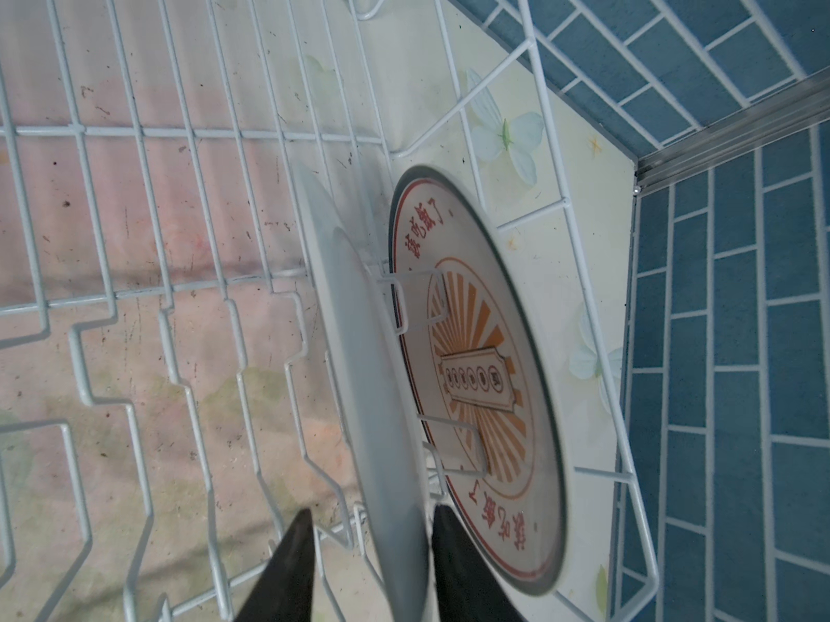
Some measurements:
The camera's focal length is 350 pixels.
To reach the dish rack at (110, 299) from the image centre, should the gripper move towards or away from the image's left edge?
towards
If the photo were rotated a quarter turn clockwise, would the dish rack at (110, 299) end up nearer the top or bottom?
top
